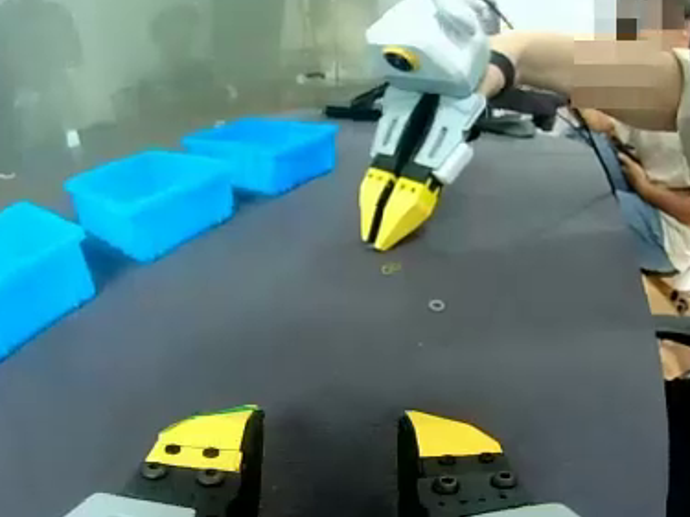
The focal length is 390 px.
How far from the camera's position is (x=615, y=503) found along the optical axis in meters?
0.107

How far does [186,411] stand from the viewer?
163 millimetres

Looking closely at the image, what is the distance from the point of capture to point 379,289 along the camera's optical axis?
24.9 cm

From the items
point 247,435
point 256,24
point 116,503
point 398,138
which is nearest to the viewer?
point 116,503

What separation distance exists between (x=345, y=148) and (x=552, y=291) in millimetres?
401

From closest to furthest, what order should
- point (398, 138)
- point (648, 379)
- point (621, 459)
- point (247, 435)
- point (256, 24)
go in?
point (247, 435)
point (621, 459)
point (648, 379)
point (398, 138)
point (256, 24)

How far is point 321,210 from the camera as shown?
0.362 m

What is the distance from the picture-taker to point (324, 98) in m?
0.957

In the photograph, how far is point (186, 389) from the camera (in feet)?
0.577

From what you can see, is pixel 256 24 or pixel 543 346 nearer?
pixel 543 346

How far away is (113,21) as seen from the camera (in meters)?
0.452

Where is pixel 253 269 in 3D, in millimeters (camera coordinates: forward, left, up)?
(273, 65, -8)

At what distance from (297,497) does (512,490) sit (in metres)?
0.092

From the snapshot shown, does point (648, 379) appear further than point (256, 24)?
No

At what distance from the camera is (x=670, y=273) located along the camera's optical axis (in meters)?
0.904

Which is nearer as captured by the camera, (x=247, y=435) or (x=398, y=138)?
(x=247, y=435)

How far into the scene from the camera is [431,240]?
12.02 inches

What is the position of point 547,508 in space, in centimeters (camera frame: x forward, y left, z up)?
(5.8, -4.0, -5.0)

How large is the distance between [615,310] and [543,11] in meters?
1.799

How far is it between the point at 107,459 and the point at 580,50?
1.444 ft

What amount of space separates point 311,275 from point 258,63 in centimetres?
66.4

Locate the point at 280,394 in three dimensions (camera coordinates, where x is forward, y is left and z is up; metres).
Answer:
(0.175, 0.030, -0.064)

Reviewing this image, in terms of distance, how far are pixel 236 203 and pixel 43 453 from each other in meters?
0.300
